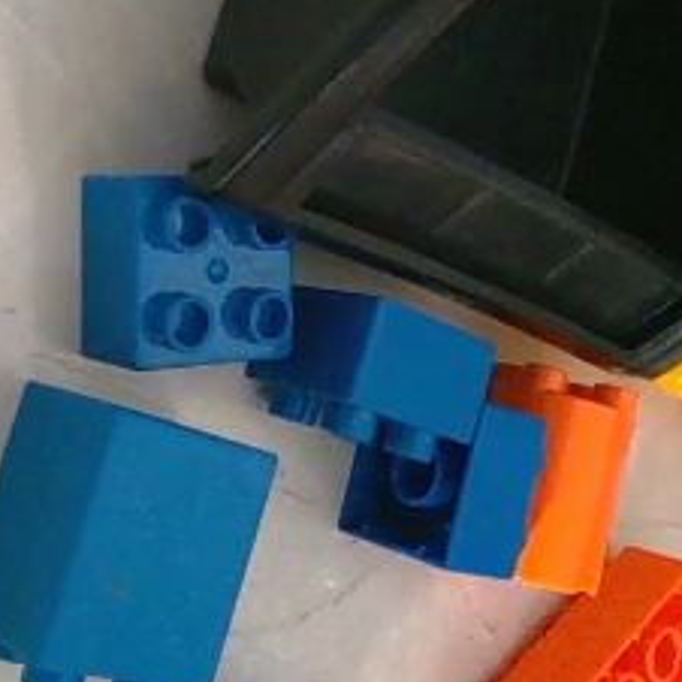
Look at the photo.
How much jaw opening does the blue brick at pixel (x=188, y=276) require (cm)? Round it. Best guess: 4 cm.
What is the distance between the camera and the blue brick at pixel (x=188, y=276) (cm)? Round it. 19 cm.
